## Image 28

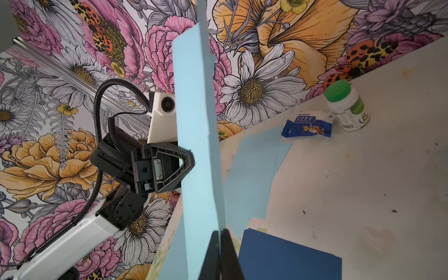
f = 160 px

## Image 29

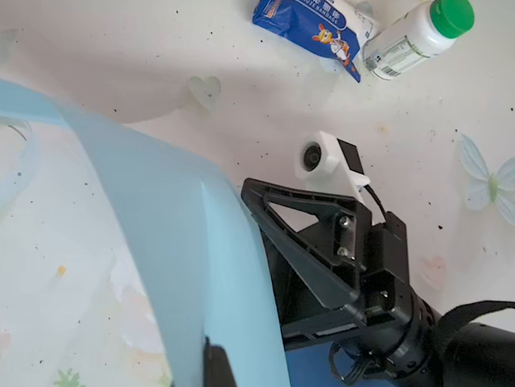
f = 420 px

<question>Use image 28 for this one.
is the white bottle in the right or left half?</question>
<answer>Right</answer>
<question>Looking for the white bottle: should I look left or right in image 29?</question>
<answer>Right</answer>
